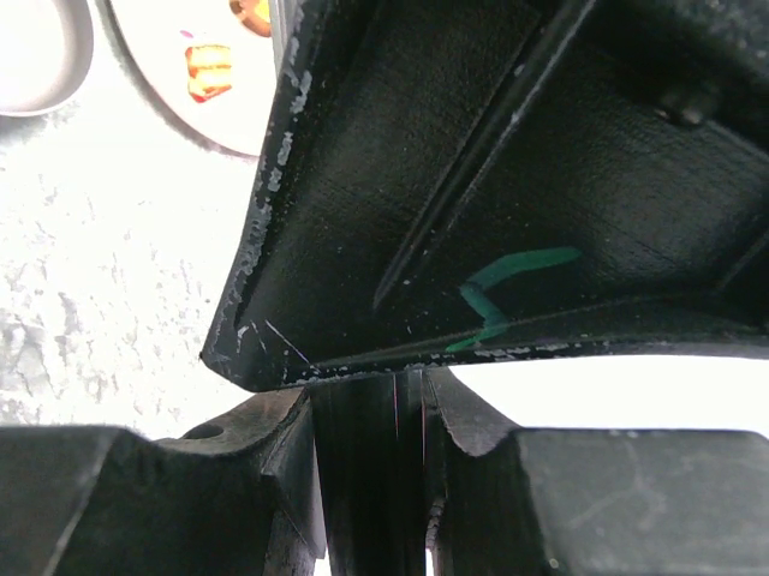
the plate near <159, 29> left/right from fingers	left by 15.1 centimetres
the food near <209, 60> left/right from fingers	left by 12.8 centimetres
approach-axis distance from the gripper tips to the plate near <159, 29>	24.4 centimetres
